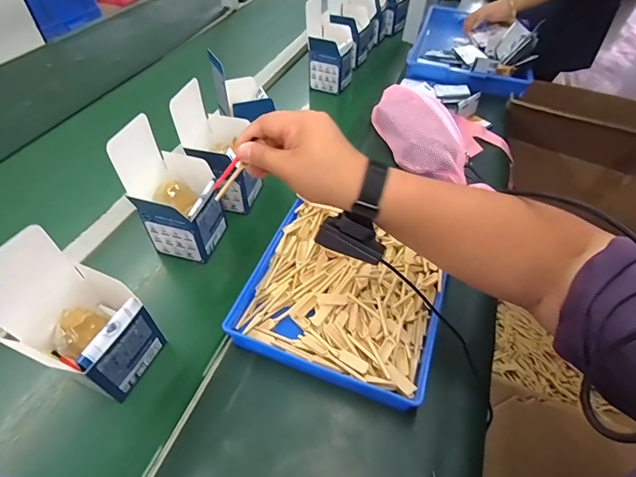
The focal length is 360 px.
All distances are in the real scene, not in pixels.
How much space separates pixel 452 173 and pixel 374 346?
0.350 meters

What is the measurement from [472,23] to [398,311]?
85.9 cm

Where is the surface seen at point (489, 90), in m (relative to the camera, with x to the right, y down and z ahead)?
(0.401, -0.346, 0.852)

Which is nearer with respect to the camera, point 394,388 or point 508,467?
point 394,388

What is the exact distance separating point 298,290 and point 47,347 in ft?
0.900

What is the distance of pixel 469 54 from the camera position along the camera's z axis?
89.0 centimetres

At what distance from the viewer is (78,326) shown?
1.203 ft

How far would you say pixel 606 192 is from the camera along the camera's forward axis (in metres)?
0.977

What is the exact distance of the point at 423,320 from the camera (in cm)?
44.7

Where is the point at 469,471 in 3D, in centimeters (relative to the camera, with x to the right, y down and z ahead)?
(15.3, 23.7, 37.0)

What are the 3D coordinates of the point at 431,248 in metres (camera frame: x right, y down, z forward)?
(0.116, 0.010, 0.372)

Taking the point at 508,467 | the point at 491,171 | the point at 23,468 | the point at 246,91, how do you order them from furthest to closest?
the point at 491,171 → the point at 246,91 → the point at 508,467 → the point at 23,468

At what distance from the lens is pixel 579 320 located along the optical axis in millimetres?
289

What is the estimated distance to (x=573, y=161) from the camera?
0.919 m

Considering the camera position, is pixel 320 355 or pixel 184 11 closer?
pixel 320 355

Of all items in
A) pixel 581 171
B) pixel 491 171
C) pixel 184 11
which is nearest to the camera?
pixel 491 171

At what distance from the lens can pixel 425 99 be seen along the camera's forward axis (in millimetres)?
714

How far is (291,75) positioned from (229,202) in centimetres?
46.9

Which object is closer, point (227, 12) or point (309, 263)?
point (309, 263)

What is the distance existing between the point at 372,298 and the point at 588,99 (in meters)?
1.167

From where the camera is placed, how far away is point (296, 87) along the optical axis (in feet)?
2.899

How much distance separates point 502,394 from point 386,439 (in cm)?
30.6

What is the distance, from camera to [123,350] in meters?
0.375
